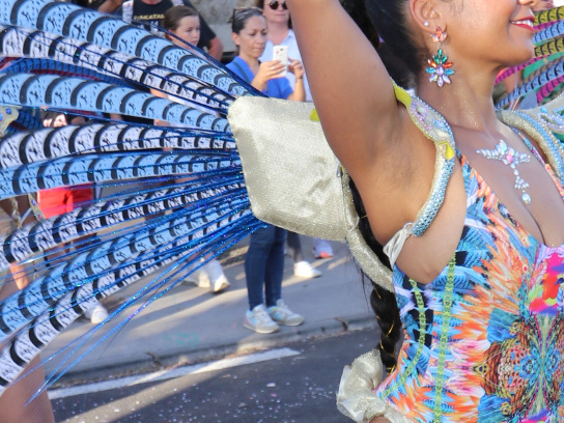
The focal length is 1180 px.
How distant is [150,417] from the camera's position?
6.02 metres

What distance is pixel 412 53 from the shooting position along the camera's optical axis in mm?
2223

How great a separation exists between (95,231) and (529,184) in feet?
2.92

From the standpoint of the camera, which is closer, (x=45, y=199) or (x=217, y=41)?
(x=45, y=199)

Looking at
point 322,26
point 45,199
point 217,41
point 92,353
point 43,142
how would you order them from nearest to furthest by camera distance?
point 322,26 < point 43,142 < point 45,199 < point 92,353 < point 217,41

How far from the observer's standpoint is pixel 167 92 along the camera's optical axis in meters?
2.39

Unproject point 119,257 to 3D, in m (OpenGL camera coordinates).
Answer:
(-0.31, -0.09, -2.29)

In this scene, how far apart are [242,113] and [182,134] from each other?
23 cm

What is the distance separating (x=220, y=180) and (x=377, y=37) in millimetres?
416

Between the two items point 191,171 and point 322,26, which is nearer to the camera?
point 322,26

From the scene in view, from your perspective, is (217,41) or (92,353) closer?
(92,353)

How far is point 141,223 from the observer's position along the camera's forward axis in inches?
103

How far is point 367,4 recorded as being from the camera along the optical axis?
88.9 inches

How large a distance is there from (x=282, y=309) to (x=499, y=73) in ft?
17.4

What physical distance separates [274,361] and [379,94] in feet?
16.7

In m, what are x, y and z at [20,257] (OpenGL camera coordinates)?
(-0.50, -0.09, -2.35)

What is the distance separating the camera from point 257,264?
7489mm

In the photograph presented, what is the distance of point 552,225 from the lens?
2.14 m

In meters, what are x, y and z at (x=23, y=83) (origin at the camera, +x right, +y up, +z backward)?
(-0.46, 0.23, -2.16)

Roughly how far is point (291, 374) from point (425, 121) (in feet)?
15.3

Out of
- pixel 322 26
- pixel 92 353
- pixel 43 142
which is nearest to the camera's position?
pixel 322 26

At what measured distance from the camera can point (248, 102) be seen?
211cm

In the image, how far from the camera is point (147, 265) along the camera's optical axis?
234cm
